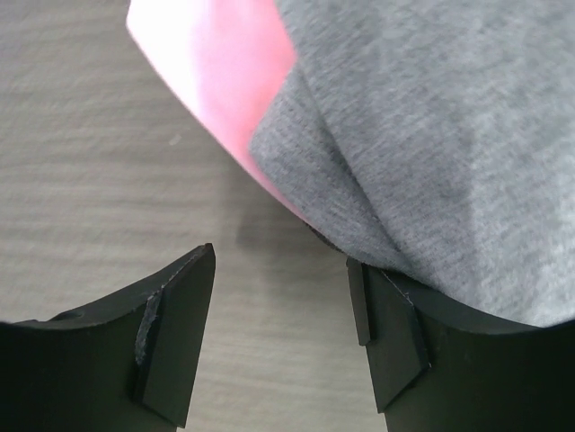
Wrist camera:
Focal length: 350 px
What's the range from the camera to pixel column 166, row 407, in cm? 9.6 centimetres.
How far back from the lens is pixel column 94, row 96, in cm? I'd estimate 17.2 centimetres.
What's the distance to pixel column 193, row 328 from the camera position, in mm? Approximately 121 millimetres.
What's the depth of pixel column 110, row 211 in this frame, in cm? Looks like 18.0 centimetres.
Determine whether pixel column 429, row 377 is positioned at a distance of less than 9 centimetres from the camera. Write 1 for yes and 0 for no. 1
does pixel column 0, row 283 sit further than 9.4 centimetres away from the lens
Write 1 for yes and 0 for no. 1
